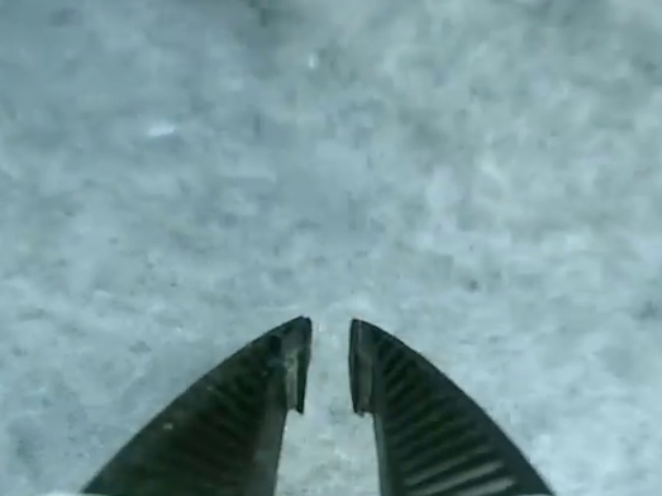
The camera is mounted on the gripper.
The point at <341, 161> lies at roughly 12 cm from the camera.
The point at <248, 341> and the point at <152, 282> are 3 cm apart.
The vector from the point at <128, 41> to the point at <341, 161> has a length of 5 cm.
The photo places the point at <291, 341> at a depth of 12 cm.
